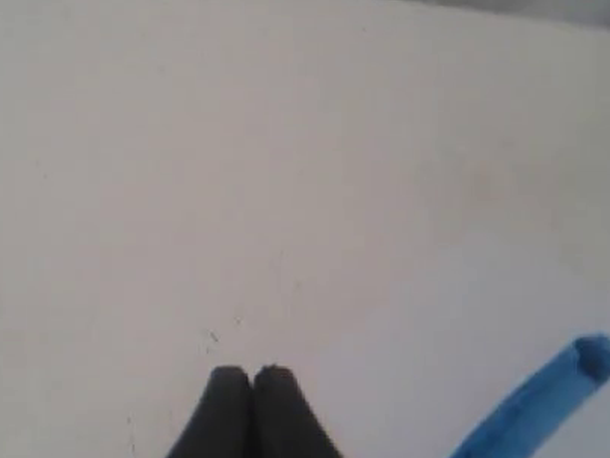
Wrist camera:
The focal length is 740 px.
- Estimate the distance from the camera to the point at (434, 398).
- 343 mm
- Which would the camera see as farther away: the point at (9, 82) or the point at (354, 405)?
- the point at (9, 82)
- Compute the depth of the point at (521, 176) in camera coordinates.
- 505 mm
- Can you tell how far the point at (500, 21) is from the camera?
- 718 mm
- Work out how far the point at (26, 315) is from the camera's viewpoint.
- 340 mm
